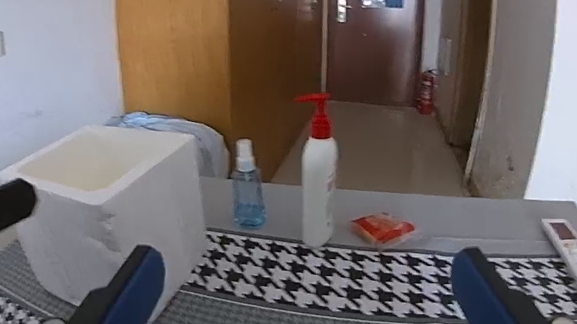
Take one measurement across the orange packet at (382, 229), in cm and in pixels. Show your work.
True span ≈ 8.5 cm
Edge pixels: (352, 229), (414, 229)
Apparent span = 414 − 352 = 62 px
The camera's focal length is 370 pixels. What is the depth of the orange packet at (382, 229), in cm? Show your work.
Distance from the camera = focal length × true span ÷ apparent span = 370 × 8.5 ÷ 62 = 50.7 cm
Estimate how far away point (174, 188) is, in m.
0.371
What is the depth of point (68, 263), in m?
0.303
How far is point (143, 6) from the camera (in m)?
1.444
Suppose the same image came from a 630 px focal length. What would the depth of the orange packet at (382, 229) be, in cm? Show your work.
Distance from the camera = focal length × true span ÷ apparent span = 630 × 8.5 ÷ 62 = 86.4 cm
